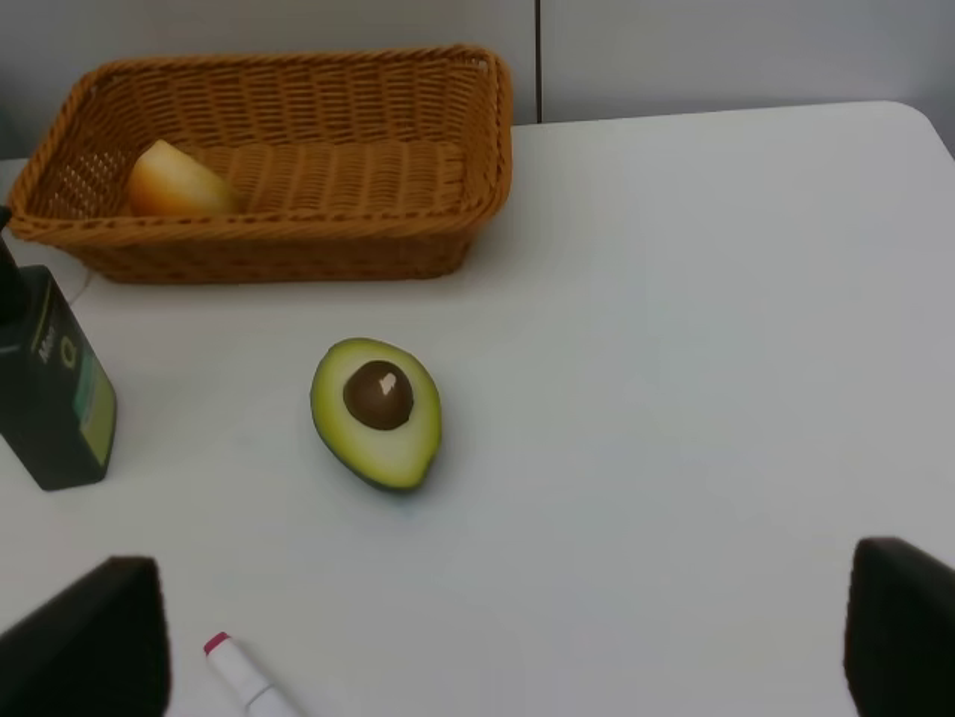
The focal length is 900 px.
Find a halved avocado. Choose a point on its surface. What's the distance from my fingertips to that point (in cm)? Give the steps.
Where the fingertips would meet: at (509, 595), depth ~ 12.0 cm
Halved avocado: at (378, 411), depth ~ 44.0 cm
Ahead = object depth - fingertip depth = 44.0 - 12.0 = 32.0 cm
Right of the fingertips ~ -5.2 cm
Down from the fingertips ~ -0.8 cm
Total distance = sqrt(ahead**2 + right**2 + down**2) = sqrt(32.0**2 + (-5.2)**2 + (-0.8)**2) = 32.4 cm
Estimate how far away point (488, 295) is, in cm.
55.6
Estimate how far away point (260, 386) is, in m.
0.52
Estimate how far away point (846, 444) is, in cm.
45.9
